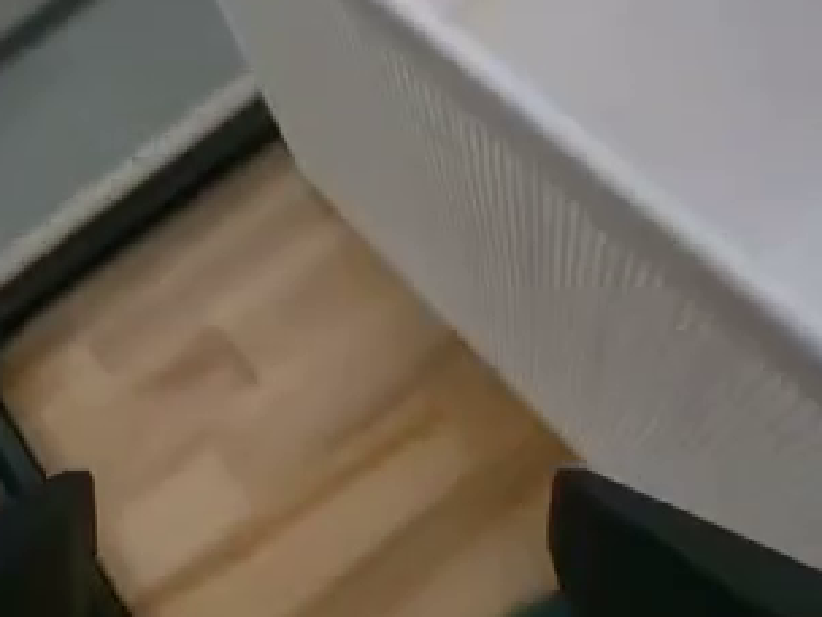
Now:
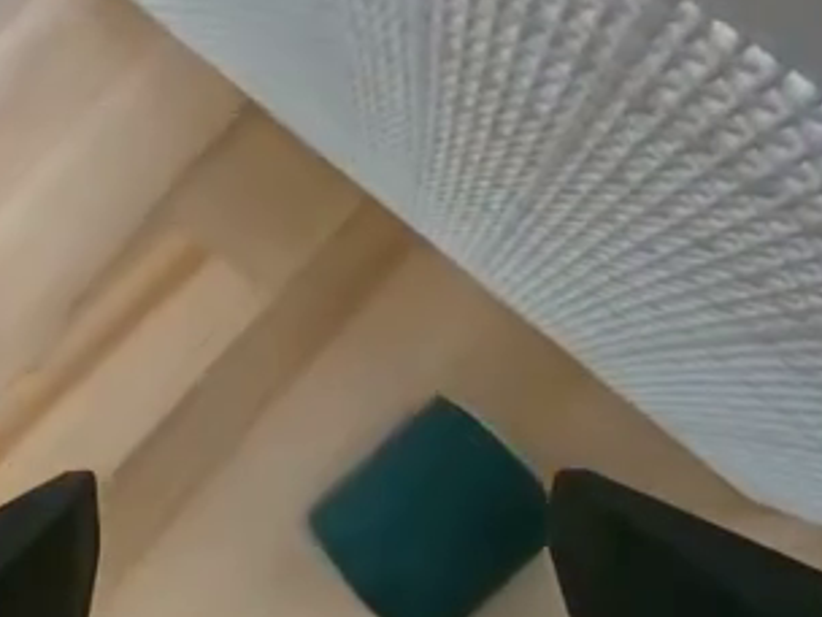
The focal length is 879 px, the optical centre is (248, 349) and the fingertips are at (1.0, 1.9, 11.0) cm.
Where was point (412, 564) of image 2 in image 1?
out of view
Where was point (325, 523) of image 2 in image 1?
out of view
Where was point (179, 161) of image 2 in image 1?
[410, 366]
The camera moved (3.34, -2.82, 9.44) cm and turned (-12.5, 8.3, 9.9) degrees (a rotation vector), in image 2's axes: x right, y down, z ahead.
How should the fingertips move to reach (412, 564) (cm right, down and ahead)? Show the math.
Same point in image 1: out of view, so can't triangulate
Depth by eye ~ 21.9 cm
Right of the camera = (x - centre x) * depth / focal length = (412 - 248) * 21.9 / 879 = 4.1 cm
Down from the camera = (y - centre y) * depth / focal length = (564 - 349) * 21.9 / 879 = 5.4 cm
Offset = (right, down, depth) - fingertips = (4.1, 5.4, 21.9) - (1.0, 1.9, 11.0) = (3.1, 3.5, 10.9) cm
Would the fingertips close on that exact spot? no
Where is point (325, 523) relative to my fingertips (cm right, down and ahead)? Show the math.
Same point in image 1: out of view, so can't triangulate
Depth by eye ~ 22.9 cm
Right of the camera = (x - centre x) * depth / focal length = (325 - 248) * 22.9 / 879 = 2.0 cm
Down from the camera = (y - centre y) * depth / focal length = (523 - 349) * 22.9 / 879 = 4.5 cm
Offset = (right, down, depth) - fingertips = (2.0, 4.5, 22.9) - (1.0, 1.9, 11.0) = (1.0, 2.6, 11.9) cm
Would the fingertips close on that exact spot? no
